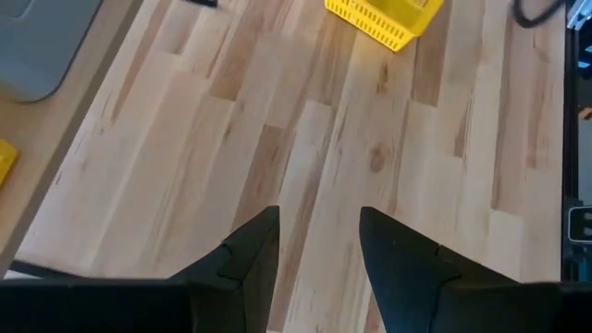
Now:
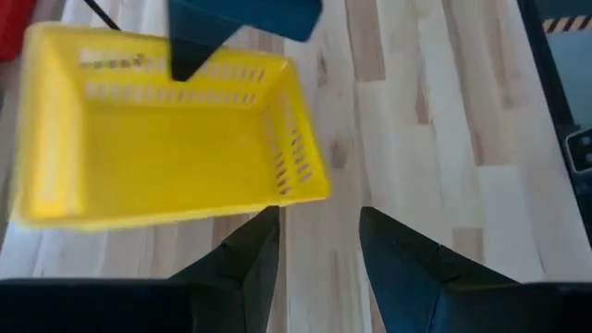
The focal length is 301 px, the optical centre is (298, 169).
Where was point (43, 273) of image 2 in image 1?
[60, 181]
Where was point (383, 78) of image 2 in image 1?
[434, 105]
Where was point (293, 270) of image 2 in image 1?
[310, 251]
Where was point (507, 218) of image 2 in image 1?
[503, 261]
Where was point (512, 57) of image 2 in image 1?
[546, 126]
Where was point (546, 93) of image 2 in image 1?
[564, 166]
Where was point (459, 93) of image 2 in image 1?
[494, 141]
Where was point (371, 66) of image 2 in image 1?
[427, 90]
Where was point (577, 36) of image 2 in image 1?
out of view
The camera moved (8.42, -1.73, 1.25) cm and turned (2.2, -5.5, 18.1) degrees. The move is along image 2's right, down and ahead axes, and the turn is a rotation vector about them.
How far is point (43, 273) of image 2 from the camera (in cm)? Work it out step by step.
Match in image 1: (60, 181)
Lens distortion: small
With the camera's turn undone = (60, 181) rotated by (-2.2, 5.5, -18.1) degrees = (118, 256)
Shift in x = 118 - 43 = 75 px
Pixels from centre = 118 - 298 = -180 px
Depth = (focal length * move right - pixels from centre * move ahead) / shift = (301 * 8.42 - (-180) * 1.25) / 75 = (2534.42 - (-225)) / 75 = 2759.42 / 75 = 36.8 cm
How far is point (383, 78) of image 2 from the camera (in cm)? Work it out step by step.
Match in image 1: (434, 105)
Lens distortion: small
With the camera's turn undone = (434, 105) rotated by (-2.2, 5.5, -18.1) degrees = (442, 69)
Shift in x = 442 - 383 = 59 px
Pixels from centre = 442 - 298 = 144 px
Depth = (focal length * move right - pixels from centre * move ahead) / shift = (301 * 8.42 - 144 * 1.25) / 59 = (2534.42 - 180) / 59 = 2354.42 / 59 = 39.9 cm
